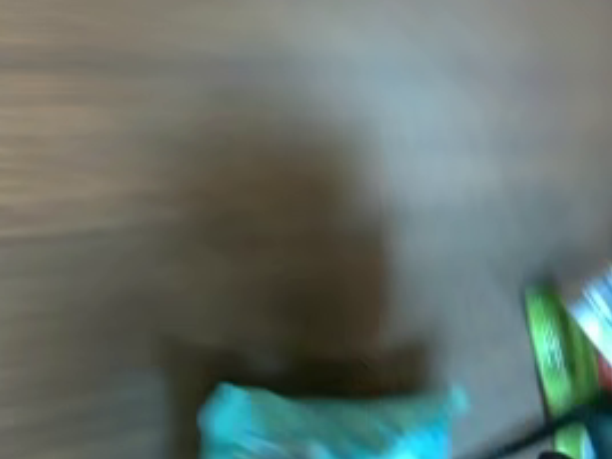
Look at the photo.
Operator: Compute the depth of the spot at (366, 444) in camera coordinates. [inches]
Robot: around 11.6 inches
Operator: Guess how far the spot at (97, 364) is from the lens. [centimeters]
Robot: around 25.5 centimeters
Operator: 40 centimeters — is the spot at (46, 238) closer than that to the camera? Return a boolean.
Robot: true
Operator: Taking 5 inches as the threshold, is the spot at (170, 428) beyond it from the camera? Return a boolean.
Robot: true
